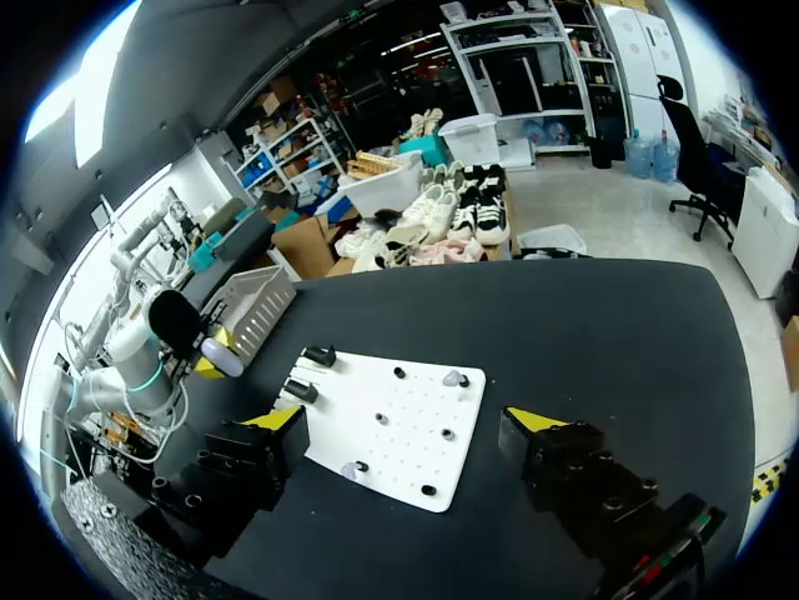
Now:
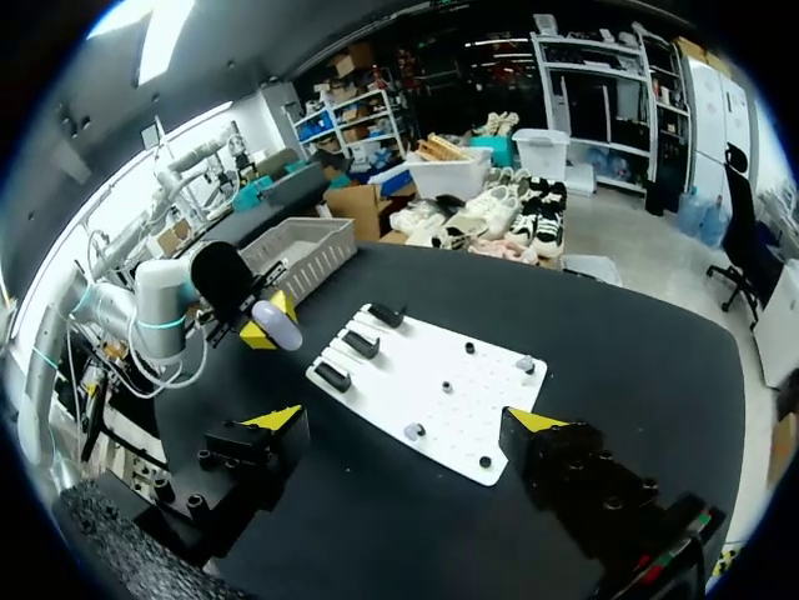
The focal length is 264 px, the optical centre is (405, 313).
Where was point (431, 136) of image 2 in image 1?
[359, 154]
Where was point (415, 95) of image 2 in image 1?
[343, 116]
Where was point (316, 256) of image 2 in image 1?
[256, 310]
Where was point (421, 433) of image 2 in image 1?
[363, 469]
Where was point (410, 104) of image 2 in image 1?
[340, 126]
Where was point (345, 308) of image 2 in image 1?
[289, 355]
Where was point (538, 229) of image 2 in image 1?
[479, 218]
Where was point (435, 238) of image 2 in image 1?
[377, 256]
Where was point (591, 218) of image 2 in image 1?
[540, 190]
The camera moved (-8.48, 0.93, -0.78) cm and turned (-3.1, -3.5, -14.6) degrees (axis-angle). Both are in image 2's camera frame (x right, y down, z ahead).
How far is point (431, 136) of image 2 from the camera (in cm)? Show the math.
Same point in image 1: (359, 154)
Lens distortion: too large to triangulate
Estimated depth ≈ 120.4 cm
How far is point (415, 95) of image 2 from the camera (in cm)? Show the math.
Same point in image 1: (343, 116)
Lens distortion: too large to triangulate
Estimated depth ≈ 266.1 cm
